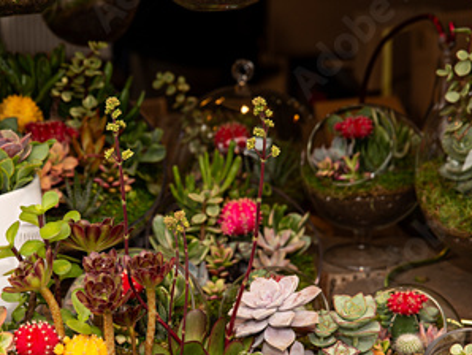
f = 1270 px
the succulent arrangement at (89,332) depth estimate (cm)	113
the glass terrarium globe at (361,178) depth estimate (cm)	143
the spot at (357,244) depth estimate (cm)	154
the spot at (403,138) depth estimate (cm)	144
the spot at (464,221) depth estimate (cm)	133
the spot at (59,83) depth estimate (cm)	146
